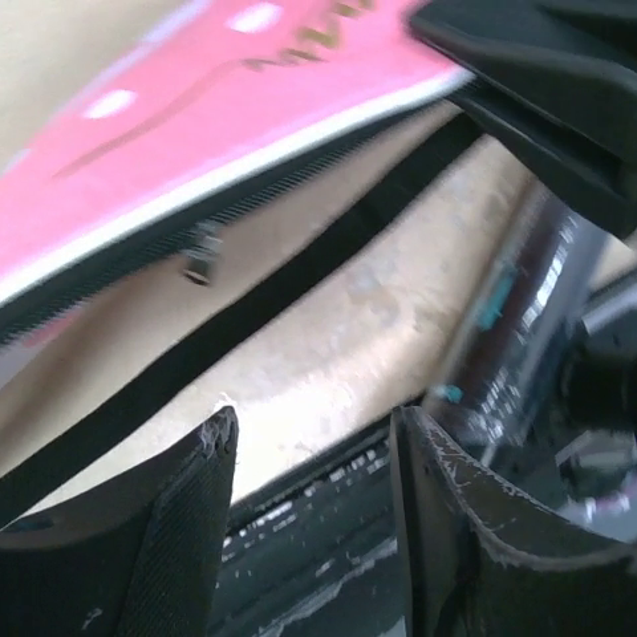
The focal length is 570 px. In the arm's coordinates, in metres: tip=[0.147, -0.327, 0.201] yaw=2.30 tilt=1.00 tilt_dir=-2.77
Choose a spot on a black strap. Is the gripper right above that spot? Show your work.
Black strap: pixel (1, 503)
Going straight down, the gripper lands at: (172, 392)
Gap right in the picture: about -0.079 m
Gap up in the picture: about -0.052 m
Picture right, in the arm's axes = (cos(yaw), sin(yaw)) = (cos(2.30), sin(2.30)) = (-0.666, 0.746)
Picture up, in the arm's axes = (-sin(yaw), cos(yaw)) = (-0.746, -0.666)
Move = gap right * picture right + gap up * picture up = -0.079 * (-0.666, 0.746) + (-0.052) * (-0.746, -0.666) = (0.091, -0.024) m
Target = tip + move = (0.147, -0.327) + (0.091, -0.024) = (0.238, -0.351) m
Distance to move = sqrt(0.091^2 + (-0.024)^2) = 0.094 m
Lined up (within 0.02 m)? 0.094 >= 0.02, so no
